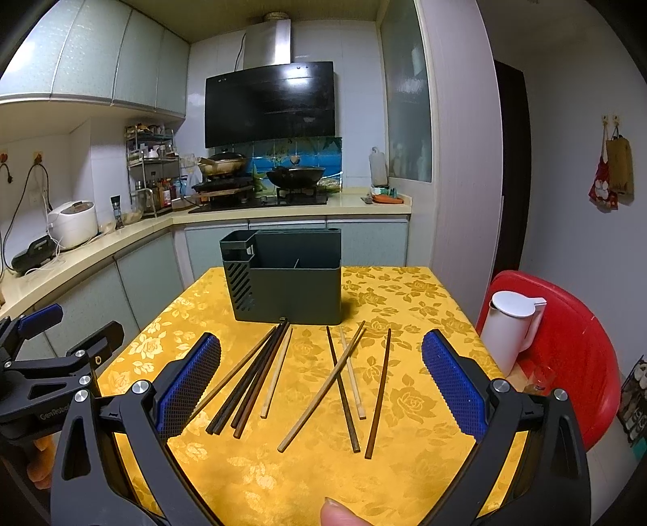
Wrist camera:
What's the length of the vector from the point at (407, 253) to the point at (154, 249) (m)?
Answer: 1.221 m.
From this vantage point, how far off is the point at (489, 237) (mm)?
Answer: 840 mm.
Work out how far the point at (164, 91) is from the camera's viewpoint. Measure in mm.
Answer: 1071 mm.
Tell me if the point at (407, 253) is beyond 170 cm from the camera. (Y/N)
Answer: N.
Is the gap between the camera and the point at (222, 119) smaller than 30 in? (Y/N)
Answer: N.
